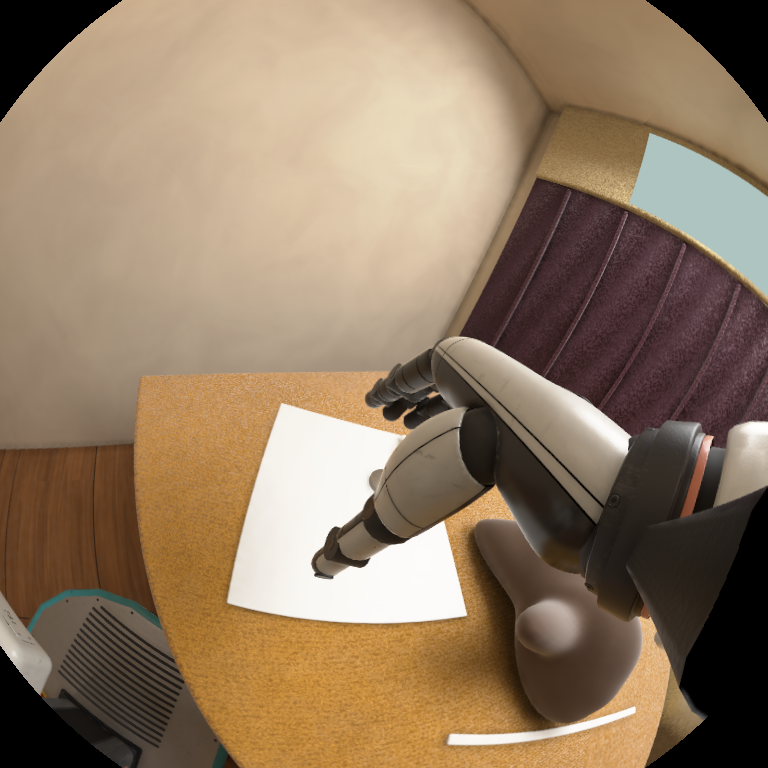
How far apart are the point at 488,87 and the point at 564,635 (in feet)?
6.495

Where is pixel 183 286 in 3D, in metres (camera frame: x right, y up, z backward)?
(-0.726, 0.353, -0.790)

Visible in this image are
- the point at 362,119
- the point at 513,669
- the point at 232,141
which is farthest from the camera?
the point at 362,119

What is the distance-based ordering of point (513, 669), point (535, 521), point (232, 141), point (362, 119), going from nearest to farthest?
1. point (535, 521)
2. point (513, 669)
3. point (232, 141)
4. point (362, 119)

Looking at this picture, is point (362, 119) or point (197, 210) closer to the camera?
point (197, 210)

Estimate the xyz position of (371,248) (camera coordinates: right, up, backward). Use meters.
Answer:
(-0.057, 0.613, -1.166)

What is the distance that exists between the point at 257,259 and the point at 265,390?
0.596 m

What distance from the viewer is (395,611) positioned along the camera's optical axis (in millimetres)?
311

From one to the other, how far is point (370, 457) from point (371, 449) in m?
0.026

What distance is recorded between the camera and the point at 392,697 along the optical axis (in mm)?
194

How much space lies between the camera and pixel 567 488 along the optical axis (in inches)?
2.48

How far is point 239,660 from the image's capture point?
0.588ft

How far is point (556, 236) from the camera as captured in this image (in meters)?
1.182

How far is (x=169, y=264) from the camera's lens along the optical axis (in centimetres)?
70.9

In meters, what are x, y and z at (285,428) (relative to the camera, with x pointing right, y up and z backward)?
(-0.202, -0.091, -0.545)

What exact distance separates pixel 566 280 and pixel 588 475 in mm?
1547

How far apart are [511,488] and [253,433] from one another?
520mm

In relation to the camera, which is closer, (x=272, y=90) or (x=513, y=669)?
(x=513, y=669)

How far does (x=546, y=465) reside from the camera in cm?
7.1

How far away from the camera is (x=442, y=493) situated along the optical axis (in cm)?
10.2

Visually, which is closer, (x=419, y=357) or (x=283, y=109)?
(x=419, y=357)

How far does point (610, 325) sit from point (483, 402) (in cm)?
144.3

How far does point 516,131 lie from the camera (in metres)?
1.057
